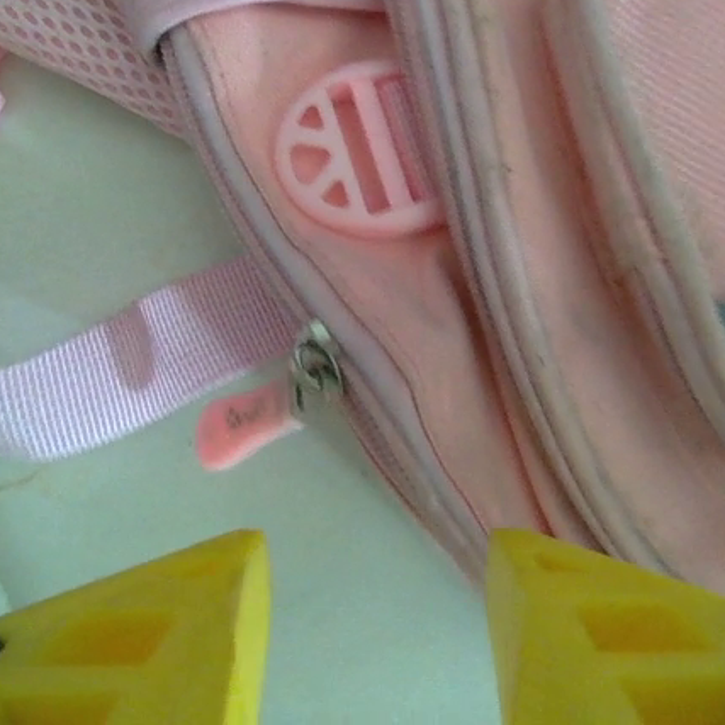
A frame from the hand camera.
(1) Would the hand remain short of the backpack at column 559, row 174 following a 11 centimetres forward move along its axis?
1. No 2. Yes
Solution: 1.
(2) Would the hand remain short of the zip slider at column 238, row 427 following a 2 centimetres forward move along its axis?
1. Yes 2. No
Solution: 1.
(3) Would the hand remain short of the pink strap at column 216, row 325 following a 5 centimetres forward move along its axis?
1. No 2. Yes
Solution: 2.
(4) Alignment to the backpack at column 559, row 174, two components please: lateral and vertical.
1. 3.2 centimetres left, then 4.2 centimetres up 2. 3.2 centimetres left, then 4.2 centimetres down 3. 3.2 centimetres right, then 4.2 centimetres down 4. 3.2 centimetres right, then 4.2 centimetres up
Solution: 4.
